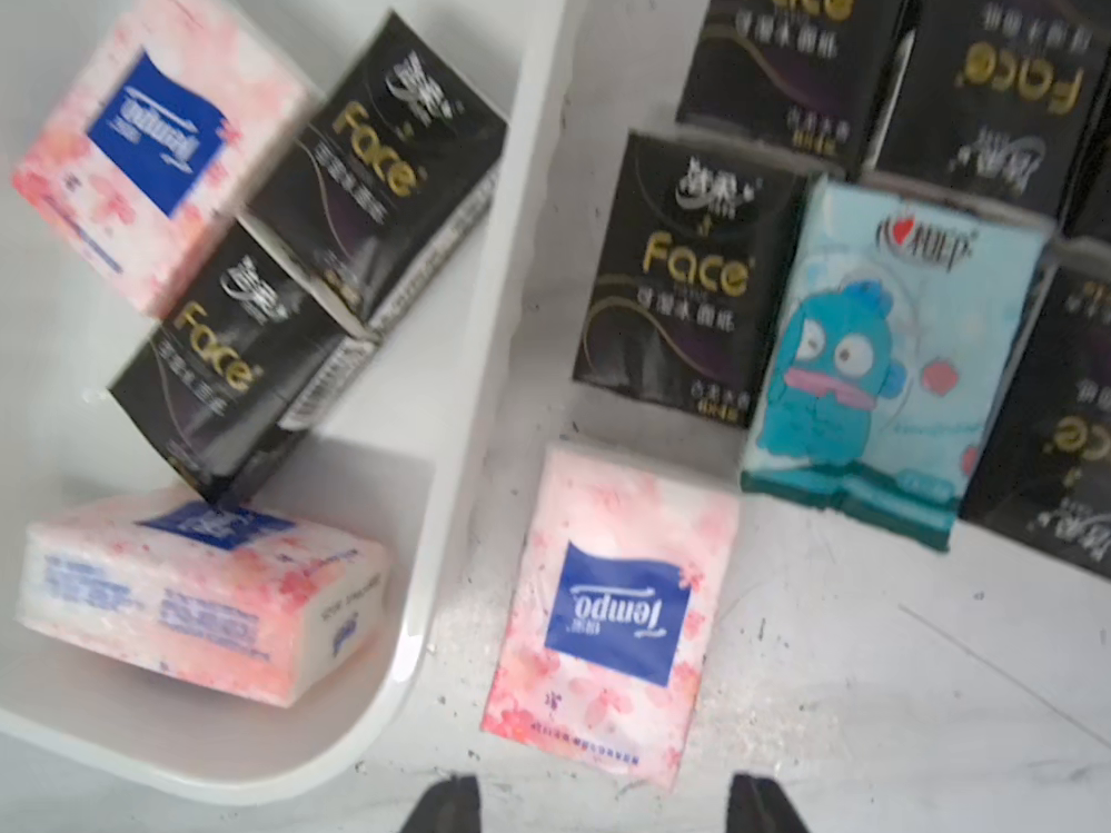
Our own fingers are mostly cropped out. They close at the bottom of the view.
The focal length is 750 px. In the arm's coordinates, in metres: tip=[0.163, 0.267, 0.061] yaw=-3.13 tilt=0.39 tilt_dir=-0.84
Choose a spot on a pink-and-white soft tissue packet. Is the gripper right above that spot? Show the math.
Pink-and-white soft tissue packet: pixel (626, 536)
Spot straight below the gripper: (671, 653)
Error right in the picture ~ -0.011 m
Error up in the picture ~ 0.018 m
Picture right, in the arm's axes = (cos(yaw), sin(yaw)) = (cos(-3.13), sin(-3.13)) = (-1.000, -0.012)
Picture up, in the arm's axes = (-sin(yaw), cos(yaw)) = (0.012, -1.000)
Move = error right * picture right + error up * picture up = -0.011 * (-1.000, -0.012) + 0.018 * (0.012, -1.000) = (0.011, -0.018) m
New position = tip + move = (0.163, 0.267) + (0.011, -0.018) = (0.174, 0.249) m
Length of the move = sqrt(0.011**2 + (-0.018)**2) = 0.021 m
Lined up (within 0.02 m)? 0.021 >= 0.02, so no
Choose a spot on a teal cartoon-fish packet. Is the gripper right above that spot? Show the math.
Teal cartoon-fish packet: pixel (909, 286)
Spot straight below the gripper: (671, 653)
Error right in the picture ~ 0.038 m
Error up in the picture ~ 0.062 m
Picture right, in the arm's axes = (cos(yaw), sin(yaw)) = (cos(-3.13), sin(-3.13)) = (-1.000, -0.012)
Picture up, in the arm's axes = (-sin(yaw), cos(yaw)) = (0.012, -1.000)
Move = error right * picture right + error up * picture up = 0.038 * (-1.000, -0.012) + 0.062 * (0.012, -1.000) = (-0.037, -0.062) m
New position = tip + move = (0.163, 0.267) + (-0.037, -0.062) = (0.126, 0.205) m
Length of the move = sqrt((-0.037)**2 + (-0.062)**2) = 0.072 m
Lined up (within 0.02 m)? 0.072 >= 0.02, so no
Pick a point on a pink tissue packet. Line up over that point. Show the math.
Pink tissue packet: pixel (152, 151)
Spot straight below the gripper: (671, 653)
Error right in the picture ~ -0.121 m
Error up in the picture ~ 0.087 m
Picture right, in the arm's axes = (cos(yaw), sin(yaw)) = (cos(-3.13), sin(-3.13)) = (-1.000, -0.012)
Picture up, in the arm's axes = (-sin(yaw), cos(yaw)) = (0.012, -1.000)
Move = error right * picture right + error up * picture up = -0.121 * (-1.000, -0.012) + 0.087 * (0.012, -1.000) = (0.122, -0.086) m
New position = tip + move = (0.163, 0.267) + (0.122, -0.086) = (0.285, 0.181) m
Length of the move = sqrt(0.122**2 + (-0.086)**2) = 0.149 m
Lined up already (within 0.02 m)? 0.149 >= 0.02, so no
